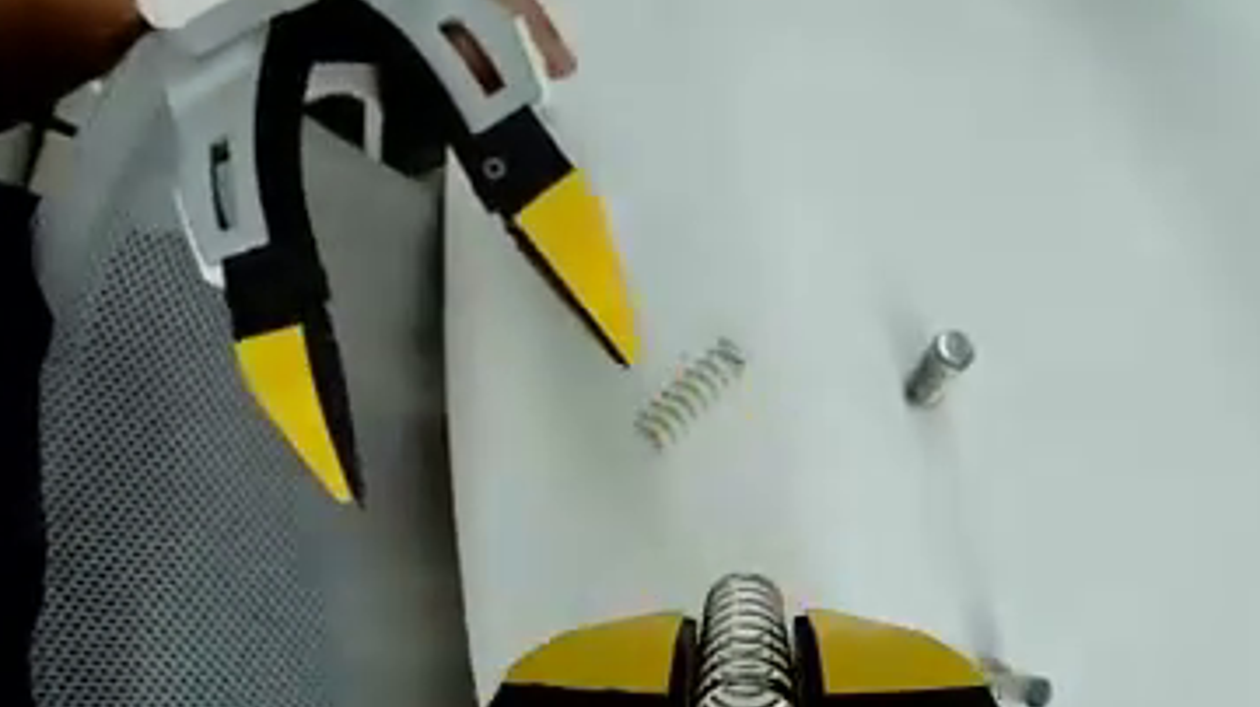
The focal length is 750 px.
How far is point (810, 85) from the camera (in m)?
0.366
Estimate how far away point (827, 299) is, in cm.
31.7
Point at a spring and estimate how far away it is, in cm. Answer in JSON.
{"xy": [701, 379], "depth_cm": 30.5}
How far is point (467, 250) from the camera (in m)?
0.336
